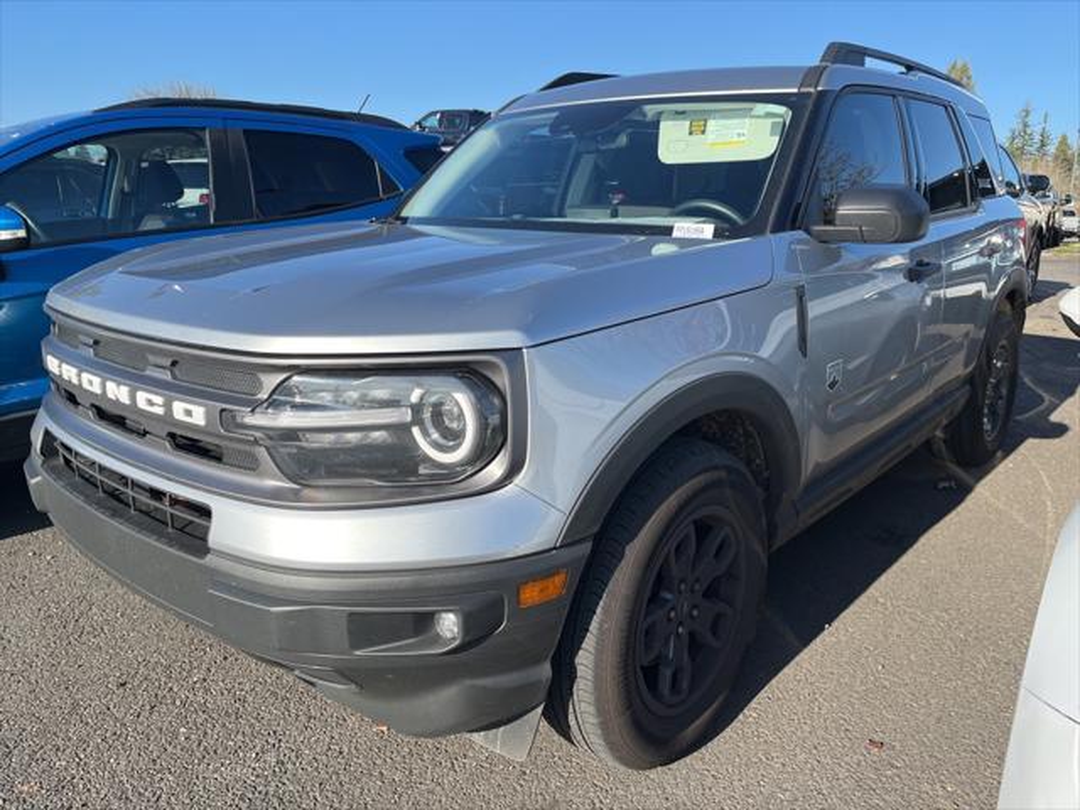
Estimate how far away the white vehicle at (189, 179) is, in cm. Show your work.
Edges: (189, 158), (189, 208)
Actual size ≈ 26.2 cm
Size in the image = 208 − 158 = 50 px
Focal length ≈ 880 px
Distance from the camera = focal length × actual size / size in the image = 880 × 26.2 / 50 = 461.1 cm
